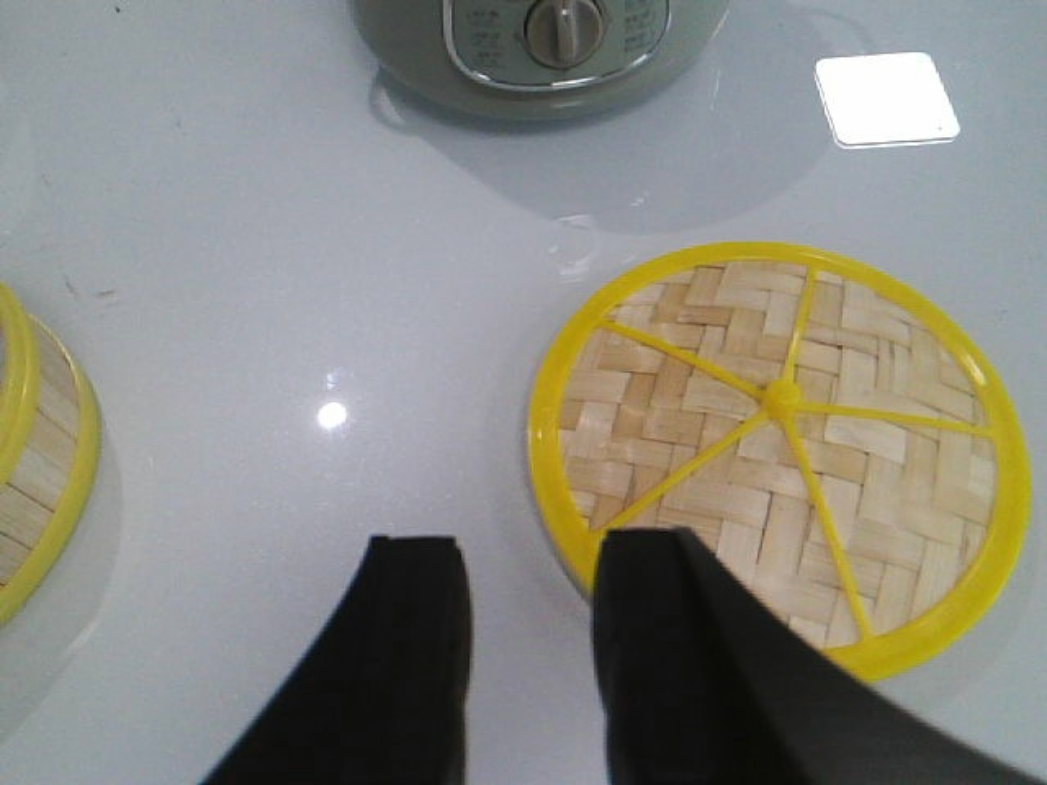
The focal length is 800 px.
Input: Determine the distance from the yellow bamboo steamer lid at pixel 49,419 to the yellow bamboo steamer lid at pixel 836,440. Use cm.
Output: 34.9
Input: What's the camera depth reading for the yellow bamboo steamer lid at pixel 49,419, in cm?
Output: 36.8
